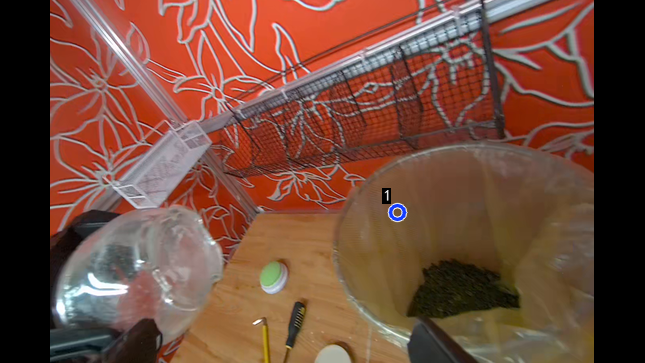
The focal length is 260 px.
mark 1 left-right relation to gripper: right
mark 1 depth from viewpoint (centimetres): 44.0
